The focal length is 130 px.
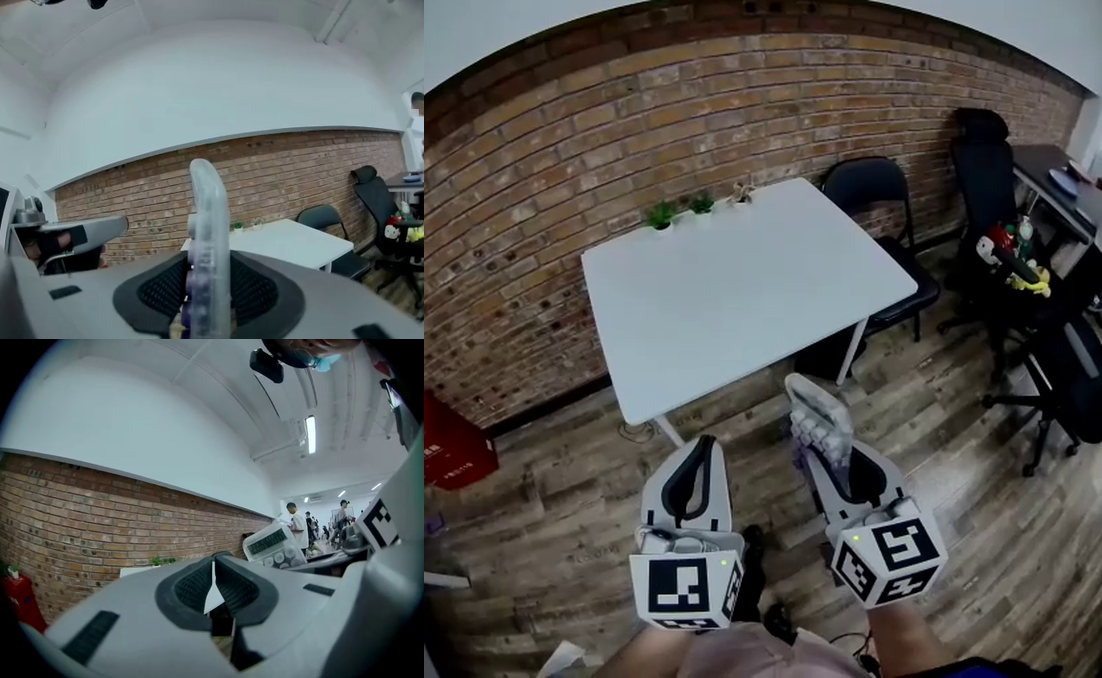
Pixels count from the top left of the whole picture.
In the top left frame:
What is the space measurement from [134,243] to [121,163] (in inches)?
26.41

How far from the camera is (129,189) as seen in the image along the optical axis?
0.960 meters

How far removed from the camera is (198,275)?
0.259 feet

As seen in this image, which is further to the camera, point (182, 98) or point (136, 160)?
point (136, 160)

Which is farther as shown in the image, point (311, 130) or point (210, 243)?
point (311, 130)

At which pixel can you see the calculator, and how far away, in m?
[208,269], 0.080 m

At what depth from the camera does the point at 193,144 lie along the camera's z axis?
910 millimetres

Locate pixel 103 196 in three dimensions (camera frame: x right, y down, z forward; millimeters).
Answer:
(-981, 219, 956)

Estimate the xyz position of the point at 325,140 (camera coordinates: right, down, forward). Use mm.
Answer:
(1033, -297, 992)

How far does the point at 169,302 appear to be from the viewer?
6.0 centimetres

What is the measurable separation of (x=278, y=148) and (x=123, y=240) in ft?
4.948

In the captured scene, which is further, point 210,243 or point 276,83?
point 276,83

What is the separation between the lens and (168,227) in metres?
0.901

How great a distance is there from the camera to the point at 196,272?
80 millimetres

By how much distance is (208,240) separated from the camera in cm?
9.0

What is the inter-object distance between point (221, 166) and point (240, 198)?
0.275 meters

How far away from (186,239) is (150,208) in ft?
1.207

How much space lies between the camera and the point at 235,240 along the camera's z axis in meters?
0.703
